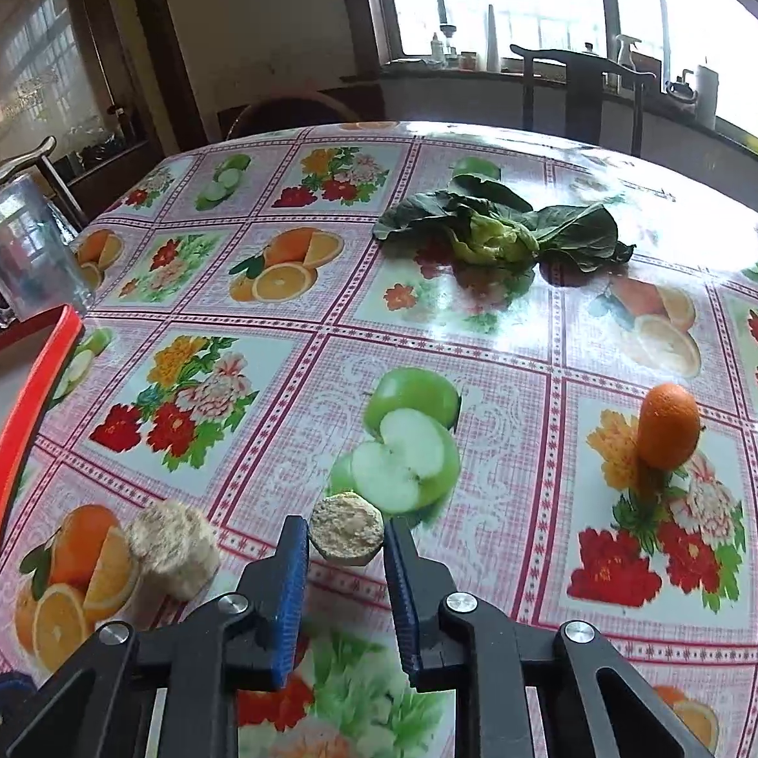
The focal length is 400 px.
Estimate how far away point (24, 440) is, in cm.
19.5
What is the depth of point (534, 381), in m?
0.172
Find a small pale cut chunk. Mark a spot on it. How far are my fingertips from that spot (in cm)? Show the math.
Where the fingertips would meet: pixel (346, 535), depth ≈ 12.9 cm
Small pale cut chunk: pixel (346, 536), depth ≈ 11.8 cm
Forward = object depth - fingertip depth = 11.8 - 12.9 = -1.1 cm
Right of the fingertips ≈ 0.0 cm
Down from the fingertips ≈ -0.3 cm
Straight-line distance = √(forward² + right² + down²) = √((-1.1)² + 0.0² + (-0.3)²) = 1.1 cm
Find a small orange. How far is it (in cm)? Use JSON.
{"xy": [667, 426], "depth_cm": 11.7}
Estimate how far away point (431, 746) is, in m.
0.093
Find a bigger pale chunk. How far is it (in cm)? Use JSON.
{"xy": [175, 550], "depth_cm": 12.1}
